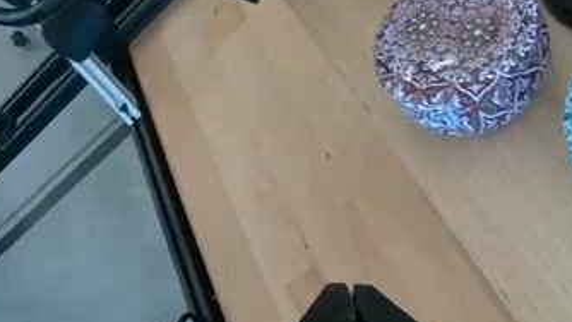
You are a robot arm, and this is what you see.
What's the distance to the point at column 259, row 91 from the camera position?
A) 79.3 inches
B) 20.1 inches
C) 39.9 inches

B

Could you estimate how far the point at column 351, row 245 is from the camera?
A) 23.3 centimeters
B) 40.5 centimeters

B

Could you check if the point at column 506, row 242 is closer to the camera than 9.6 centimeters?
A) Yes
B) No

B

